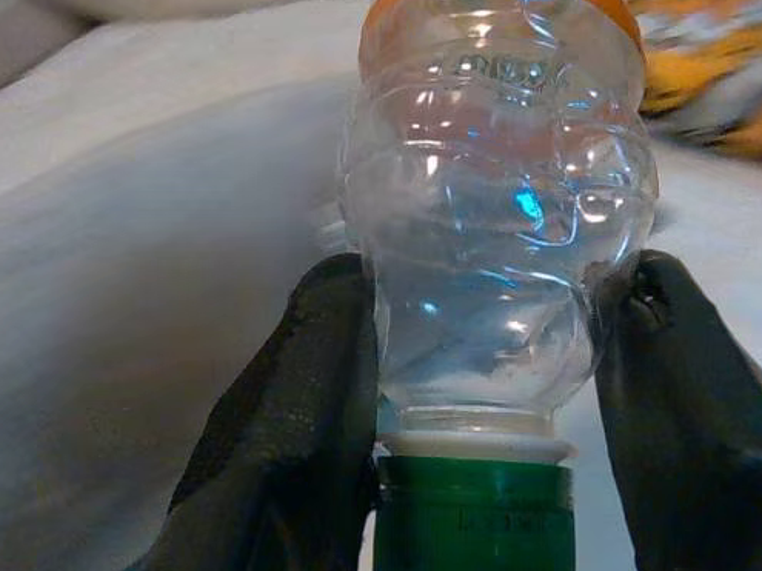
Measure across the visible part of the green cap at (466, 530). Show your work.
Real size ≈ 2.6 cm
Edges: (374, 530), (574, 530)
Size in the image = 574 - 374 = 200 px
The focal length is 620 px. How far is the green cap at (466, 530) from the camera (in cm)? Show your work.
Distance from the camera = focal length × real size / size in the image = 620 × 2.6 / 200 = 8.1 cm
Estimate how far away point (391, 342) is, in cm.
8.7
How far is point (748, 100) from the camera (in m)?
0.484
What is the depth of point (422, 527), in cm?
7.6
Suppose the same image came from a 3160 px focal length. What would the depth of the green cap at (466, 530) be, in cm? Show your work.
Distance from the camera = focal length × real size / size in the image = 3160 × 2.6 / 200 = 41.1 cm
